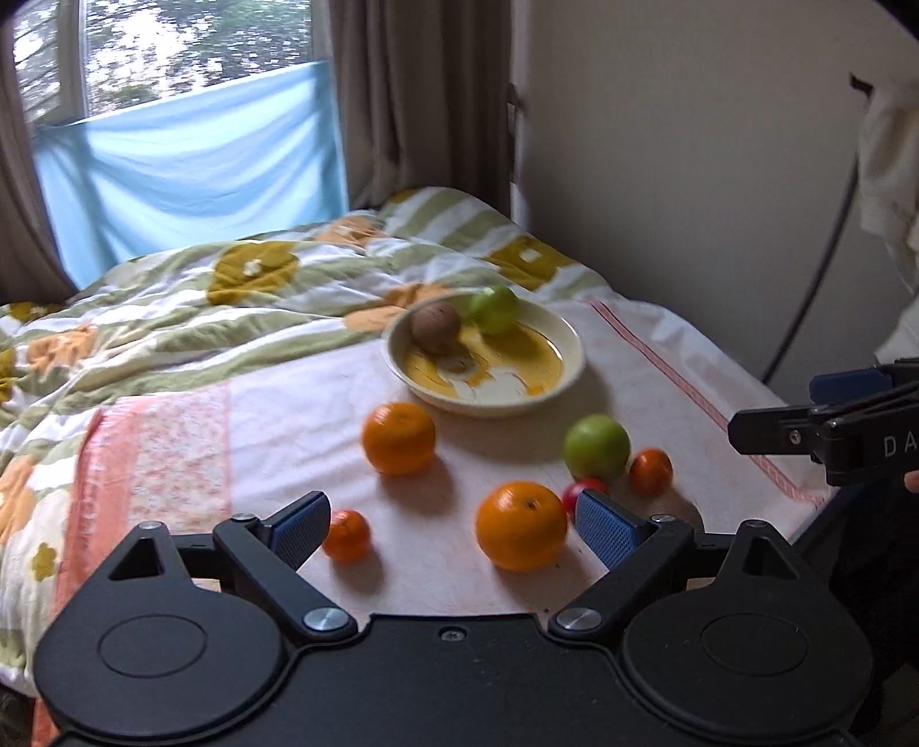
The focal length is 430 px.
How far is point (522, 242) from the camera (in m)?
1.085
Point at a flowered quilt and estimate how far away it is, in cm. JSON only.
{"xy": [180, 320], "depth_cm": 86.1}
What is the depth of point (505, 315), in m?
0.458
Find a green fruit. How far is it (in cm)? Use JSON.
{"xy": [598, 447], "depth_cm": 31.3}
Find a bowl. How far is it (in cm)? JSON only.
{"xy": [502, 403], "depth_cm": 35.4}
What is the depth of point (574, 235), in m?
1.289
